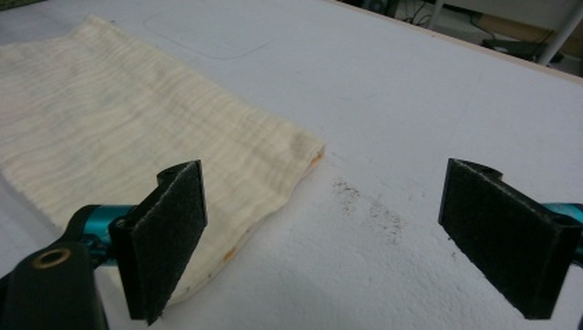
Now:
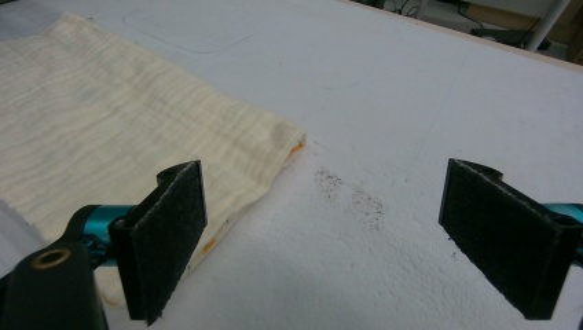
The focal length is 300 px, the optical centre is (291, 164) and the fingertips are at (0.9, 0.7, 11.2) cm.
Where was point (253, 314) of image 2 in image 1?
[272, 324]
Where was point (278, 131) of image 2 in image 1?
[298, 142]
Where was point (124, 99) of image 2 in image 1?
[146, 104]
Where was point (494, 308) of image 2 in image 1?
out of view
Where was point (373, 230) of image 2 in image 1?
[390, 244]
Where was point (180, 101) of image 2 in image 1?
[201, 107]
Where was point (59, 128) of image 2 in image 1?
[84, 130]
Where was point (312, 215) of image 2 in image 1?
[331, 227]
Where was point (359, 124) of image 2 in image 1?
[377, 136]
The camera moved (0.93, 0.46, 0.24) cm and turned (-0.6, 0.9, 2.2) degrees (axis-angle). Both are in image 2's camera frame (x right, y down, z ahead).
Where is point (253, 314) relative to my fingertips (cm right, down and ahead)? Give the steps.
Same point in image 1: (272, 324)
Lens distortion: small
Without the rotation = (272, 324) rotated by (0.6, -0.9, -2.2) degrees = (273, 321)
Disparity in x = 273 - 253 = 20 px
Pixels from centre = 273 - 291 = -18 px
Depth = (focal length · move right - pixels from centre · move ahead) / disparity = (300 · 0.93 - (-18) · 0.24) / 20 = (279 - (-4.32)) / 20 = 283.32 / 20 = 14.2 cm
Right of the camera = (x - centre x) · depth / focal length = (253 - 291) · 14.2 / 300 = -1.8 cm
Down from the camera = (y - centre y) · depth / focal length = (314 - 164) · 14.2 / 300 = 7.1 cm
From the fingertips = (right, down, depth) - fingertips = (-1.8, 7.1, 14.2) - (0.9, 0.7, 11.2) = (-2.7, 6.4, 3.0) cm
Is that point where the fingertips would close? no
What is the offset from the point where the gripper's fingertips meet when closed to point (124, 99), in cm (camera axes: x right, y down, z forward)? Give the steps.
Same point in image 1: (146, 104)
Lens distortion: small
Without the rotation = (146, 104) rotated by (0.6, -0.9, -2.2) degrees = (138, 106)
Disparity in x = 138 - 124 = 14 px
Pixels from centre = 138 - 291 = -153 px
Depth = (focal length · move right - pixels from centre · move ahead) / disparity = (300 · 0.93 - (-153) · 0.24) / 14 = (279 - (-36.72)) / 14 = 315.72 / 14 = 22.6 cm
Right of the camera = (x - centre x) · depth / focal length = (124 - 291) · 22.6 / 300 = -12.6 cm
Down from the camera = (y - centre y) · depth / focal length = (99 - 164) · 22.6 / 300 = -4.9 cm
From the fingertips = (right, down, depth) - fingertips = (-12.6, -4.9, 22.6) - (0.9, 0.7, 11.2) = (-13.5, -5.6, 11.4) cm
Is that point where the fingertips would close? no
